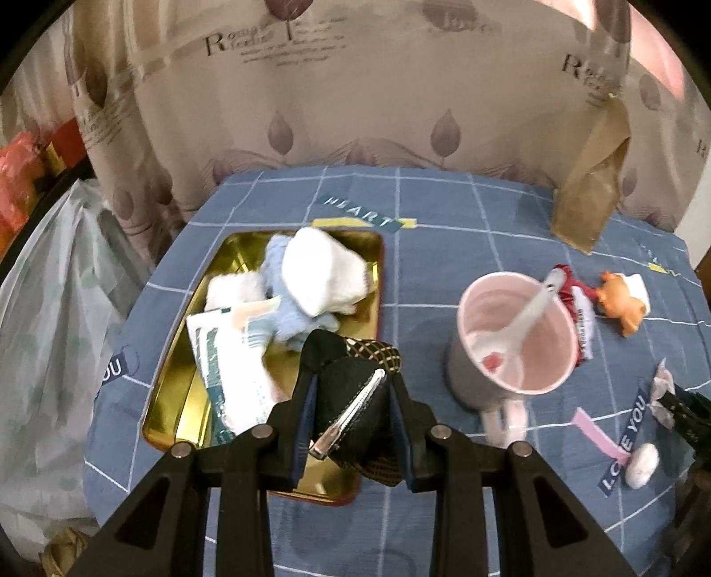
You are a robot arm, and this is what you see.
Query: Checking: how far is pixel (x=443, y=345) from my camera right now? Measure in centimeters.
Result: Looks like 23.6 centimeters.
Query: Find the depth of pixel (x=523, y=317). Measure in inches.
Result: Approximately 7.1 inches.
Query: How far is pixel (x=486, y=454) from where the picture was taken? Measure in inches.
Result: Pixel (x=486, y=454) sits about 2.7 inches away.
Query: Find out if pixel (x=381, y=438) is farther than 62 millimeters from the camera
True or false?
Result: True
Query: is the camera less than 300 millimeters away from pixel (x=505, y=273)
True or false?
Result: True
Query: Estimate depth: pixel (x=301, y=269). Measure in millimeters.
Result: Somewhere near 217 millimeters.
